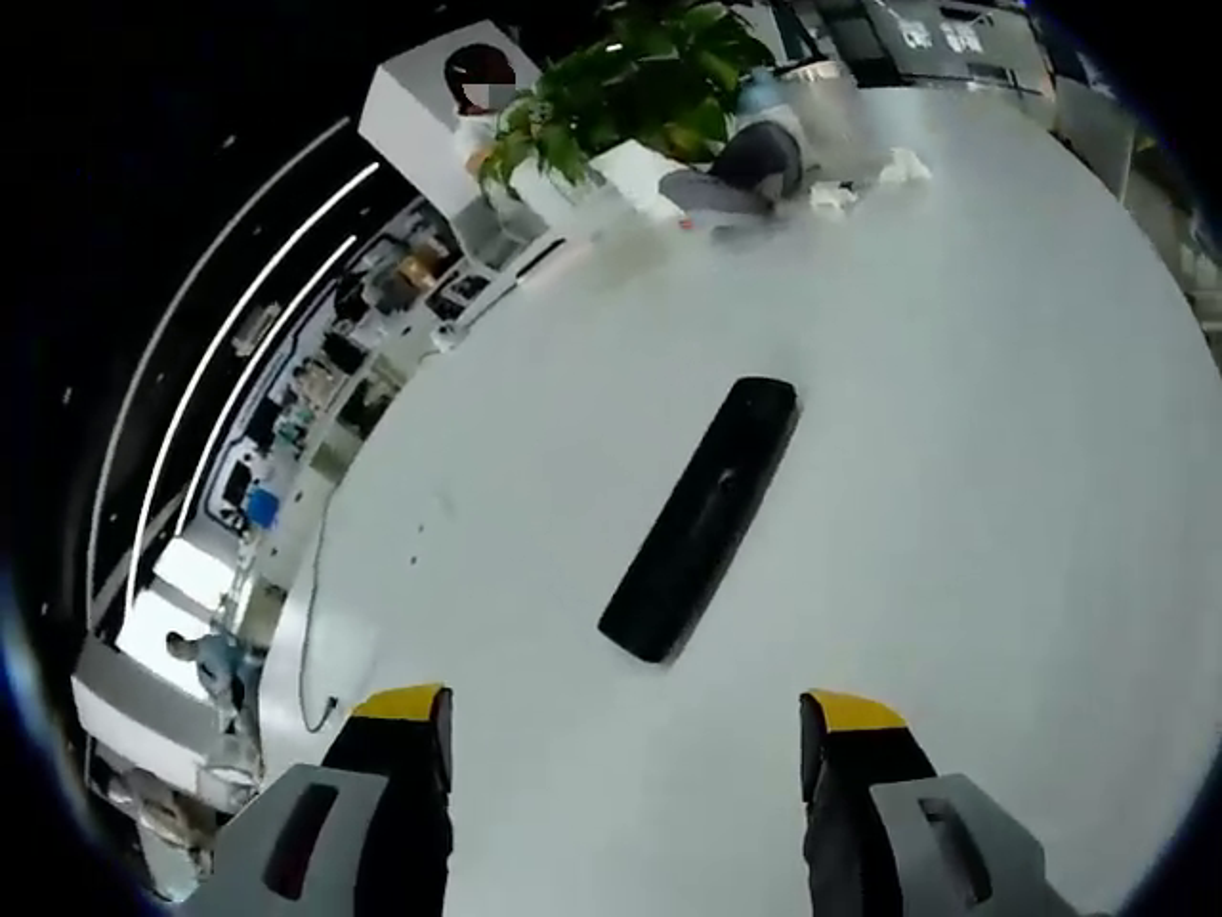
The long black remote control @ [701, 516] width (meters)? 0.041
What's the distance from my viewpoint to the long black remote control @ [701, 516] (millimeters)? 186
